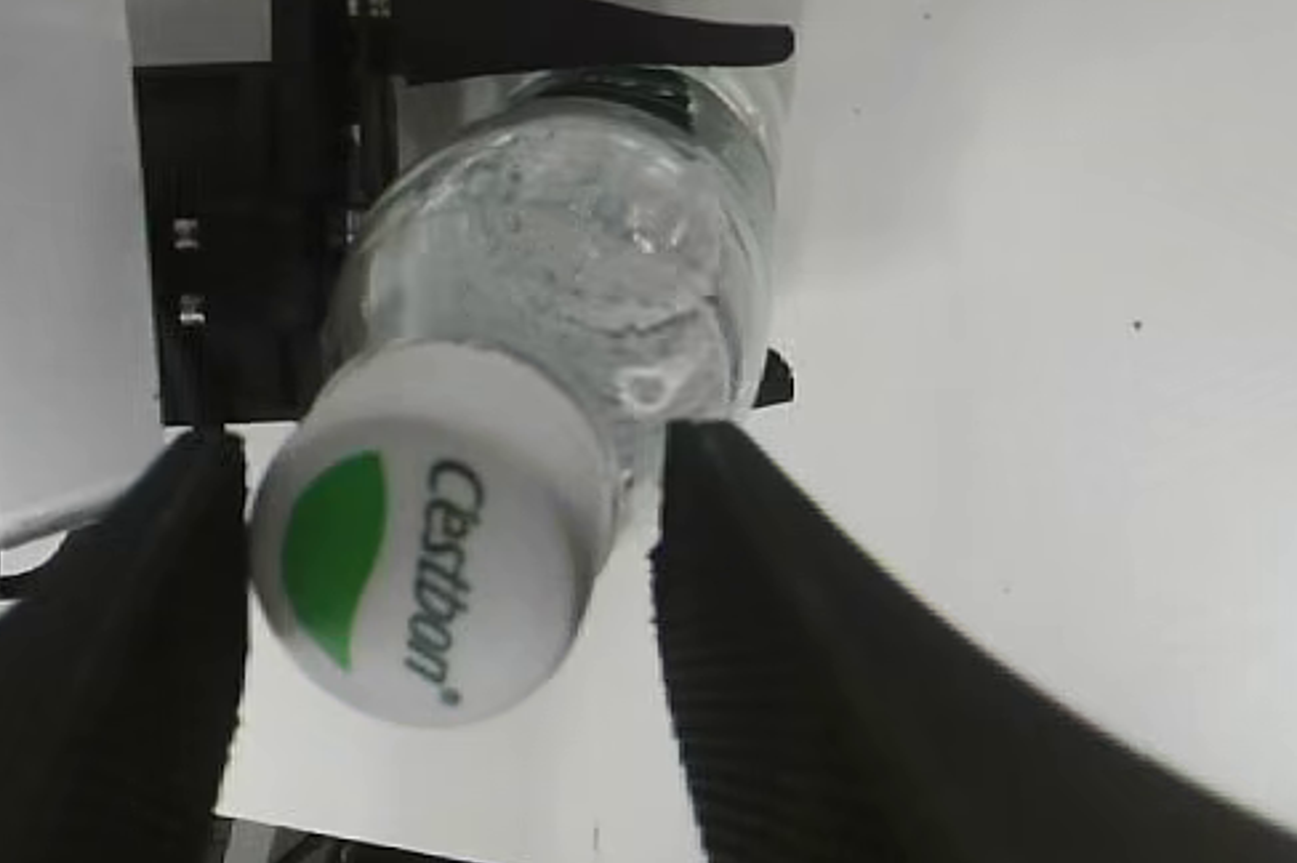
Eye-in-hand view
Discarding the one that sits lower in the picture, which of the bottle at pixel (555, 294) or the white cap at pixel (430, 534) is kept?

the bottle

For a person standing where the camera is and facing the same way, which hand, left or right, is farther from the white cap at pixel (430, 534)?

right

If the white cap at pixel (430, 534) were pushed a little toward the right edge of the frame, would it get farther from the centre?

no

